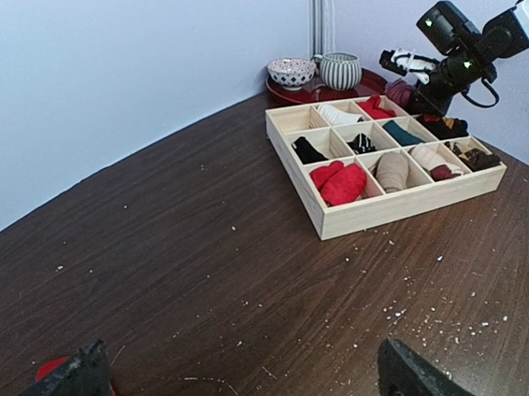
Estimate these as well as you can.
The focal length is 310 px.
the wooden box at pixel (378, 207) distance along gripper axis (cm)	26.9
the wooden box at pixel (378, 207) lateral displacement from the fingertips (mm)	right by 166
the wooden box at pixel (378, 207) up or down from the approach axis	down
